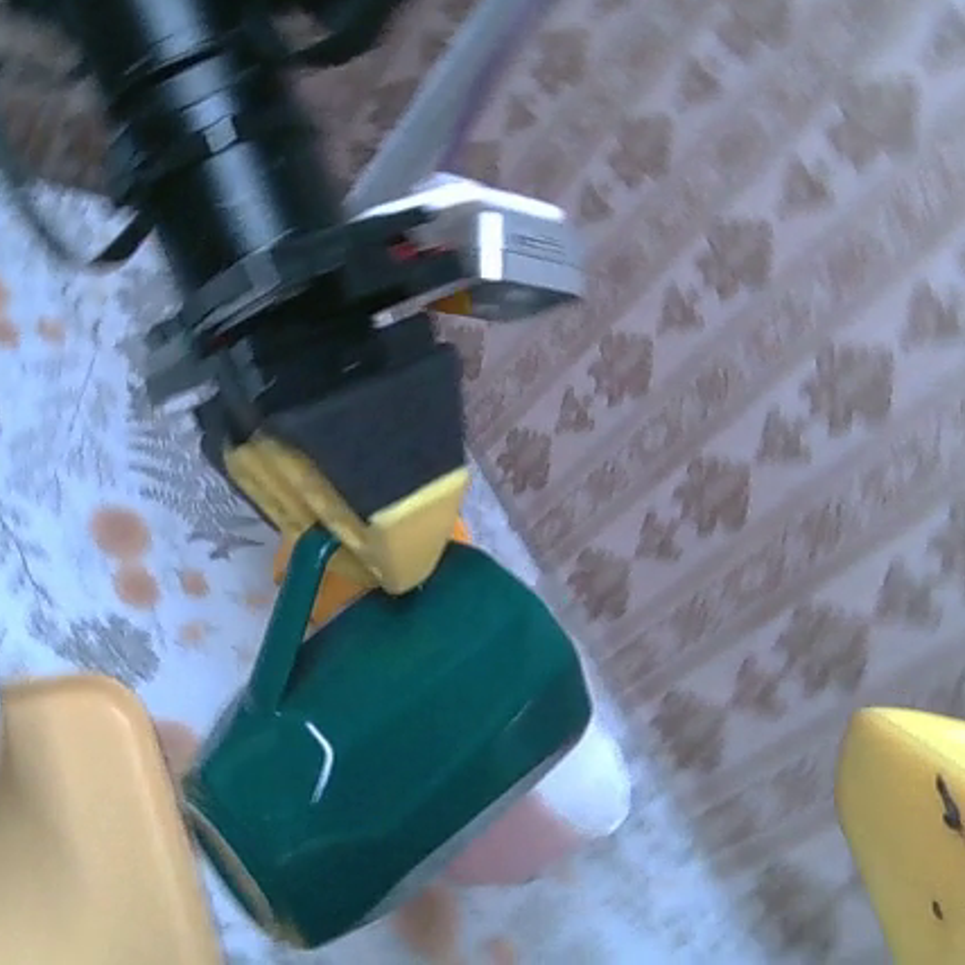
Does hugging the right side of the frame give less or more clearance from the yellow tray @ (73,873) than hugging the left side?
more
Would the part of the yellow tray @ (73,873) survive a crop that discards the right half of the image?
yes
